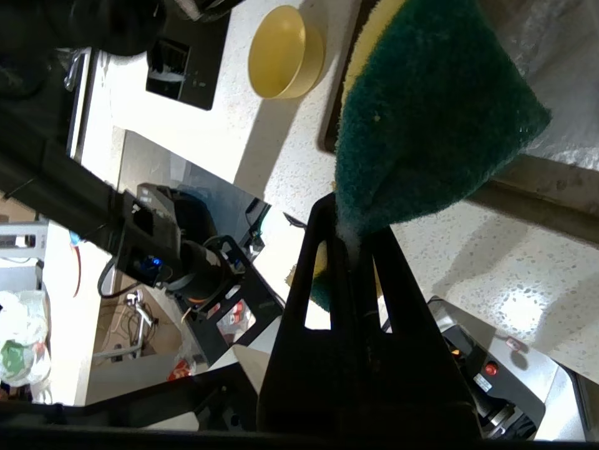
Q: whats closer to the camera the yellow bowl at (282, 53) or the spot at (518, 354)
A: The yellow bowl at (282, 53)
Q: whats closer to the camera the spot at (528, 232) or the spot at (541, 149)
A: The spot at (528, 232)
Q: whats closer to the camera the spot at (94, 306) or the spot at (22, 352)
A: The spot at (94, 306)
Q: whats closer to the camera the spot at (211, 344) or the spot at (512, 272)
A: The spot at (512, 272)
